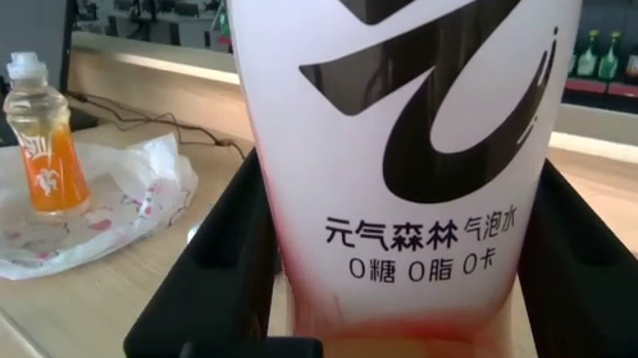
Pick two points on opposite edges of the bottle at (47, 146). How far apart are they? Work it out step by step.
True span: about 22.7 cm
Opposite edges: (20, 52), (67, 213)
Apparent span = sqrt((67 - 20)^2 + (213 - 52)^2) = 168 px
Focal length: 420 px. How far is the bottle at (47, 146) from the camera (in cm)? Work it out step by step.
Depth = focal length * true span / apparent span = 420 * 22.7 / 168 = 56.8 cm
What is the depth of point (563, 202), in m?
0.093
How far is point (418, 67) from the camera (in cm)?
6.2
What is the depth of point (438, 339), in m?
0.090
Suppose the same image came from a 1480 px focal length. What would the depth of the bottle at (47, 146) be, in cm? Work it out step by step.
Depth = focal length * true span / apparent span = 1480 * 22.7 / 168 = 200.0 cm
